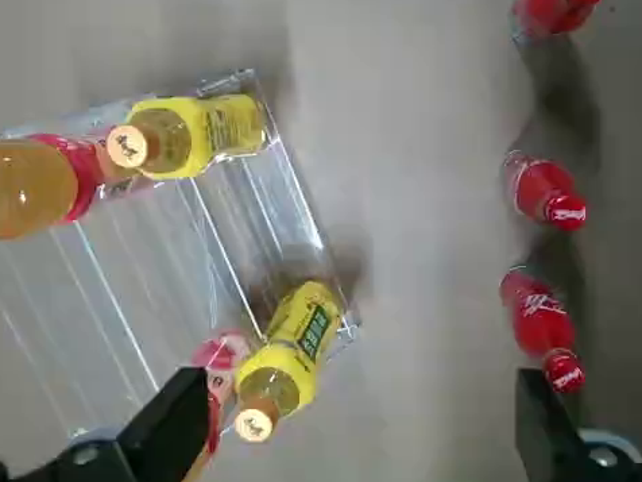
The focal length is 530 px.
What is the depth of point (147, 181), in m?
0.470
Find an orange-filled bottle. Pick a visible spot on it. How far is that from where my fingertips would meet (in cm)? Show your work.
Where the fingertips would meet: pixel (365, 376), depth ≈ 15.6 cm
Orange-filled bottle: pixel (23, 185), depth ≈ 32.5 cm
Forward = object depth - fingertip depth = 32.5 - 15.6 = 16.9 cm
Right of the fingertips ≈ -22.4 cm
Down from the fingertips ≈ -6.3 cm
Total distance = √(forward² + right² + down²) = √(16.9² + (-22.4)² + (-6.3)²) = 28.8 cm
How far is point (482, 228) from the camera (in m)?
0.570
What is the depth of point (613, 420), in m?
0.610
